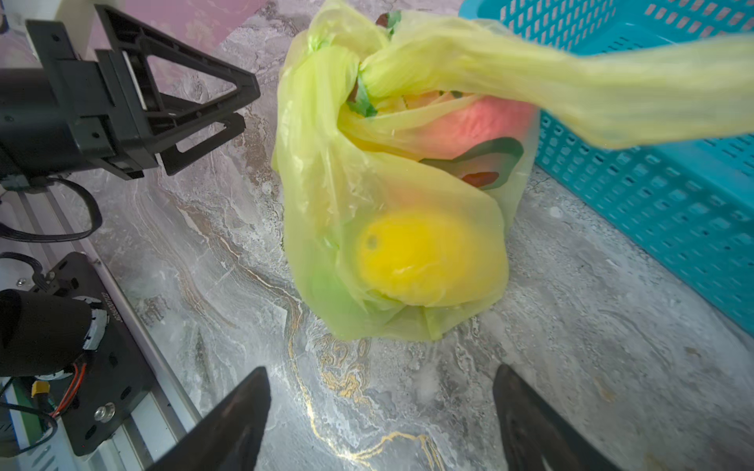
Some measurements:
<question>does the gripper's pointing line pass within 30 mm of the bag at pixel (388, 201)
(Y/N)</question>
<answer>N</answer>
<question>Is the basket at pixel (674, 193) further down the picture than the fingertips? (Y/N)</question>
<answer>N</answer>
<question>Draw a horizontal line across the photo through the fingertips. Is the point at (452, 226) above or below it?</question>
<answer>above</answer>
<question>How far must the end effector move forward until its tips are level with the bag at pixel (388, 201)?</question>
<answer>approx. 55 mm</answer>
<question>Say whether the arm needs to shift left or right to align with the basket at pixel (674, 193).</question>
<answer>right</answer>
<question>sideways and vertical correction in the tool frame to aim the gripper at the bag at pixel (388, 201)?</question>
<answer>right 6 mm, up 42 mm</answer>
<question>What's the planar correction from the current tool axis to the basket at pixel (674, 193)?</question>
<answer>right 167 mm, up 38 mm</answer>
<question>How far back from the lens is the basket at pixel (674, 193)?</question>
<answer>approx. 148 mm</answer>
